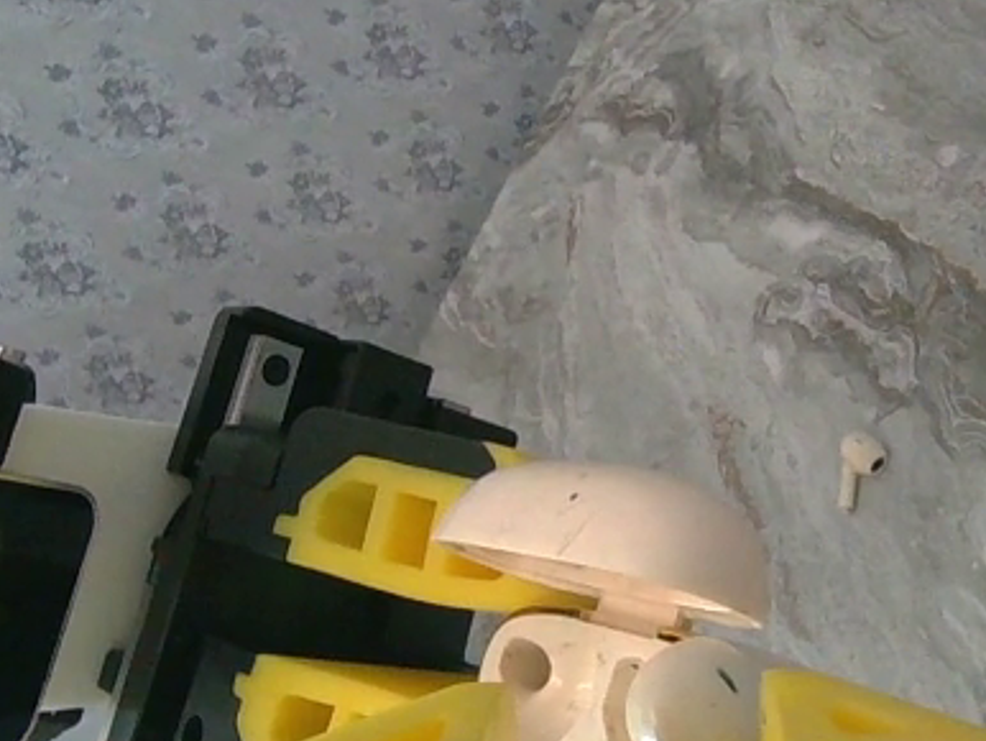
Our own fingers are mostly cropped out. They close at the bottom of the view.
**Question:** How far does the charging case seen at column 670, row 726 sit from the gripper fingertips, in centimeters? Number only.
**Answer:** 1.1

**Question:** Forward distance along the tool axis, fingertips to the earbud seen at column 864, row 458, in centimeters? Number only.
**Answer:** 26.1

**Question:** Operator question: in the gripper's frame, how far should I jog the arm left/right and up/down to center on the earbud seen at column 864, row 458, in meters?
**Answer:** right 0.090, down 0.137

